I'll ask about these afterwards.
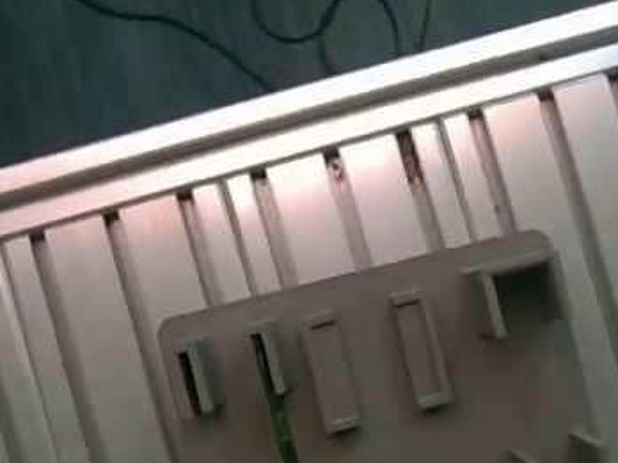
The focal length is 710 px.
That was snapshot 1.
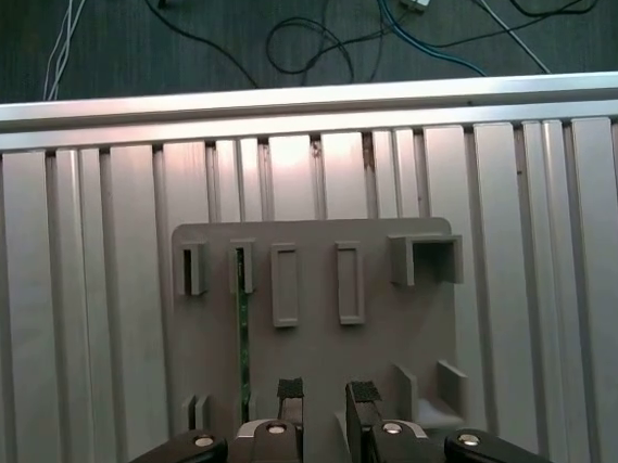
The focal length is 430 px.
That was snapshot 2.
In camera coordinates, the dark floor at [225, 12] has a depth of 117.8 centimeters.
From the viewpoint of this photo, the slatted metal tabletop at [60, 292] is 31.4 centimeters away.
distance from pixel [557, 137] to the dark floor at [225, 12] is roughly 108.0 centimeters
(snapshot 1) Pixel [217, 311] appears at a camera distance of 36.4 centimeters.
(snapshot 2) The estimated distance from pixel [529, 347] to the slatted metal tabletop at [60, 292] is 35.8 centimeters.
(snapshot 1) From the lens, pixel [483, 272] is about 32.0 centimeters away.
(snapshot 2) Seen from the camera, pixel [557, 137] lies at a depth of 34.1 centimeters.
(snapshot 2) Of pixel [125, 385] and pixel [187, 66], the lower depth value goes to pixel [125, 385].
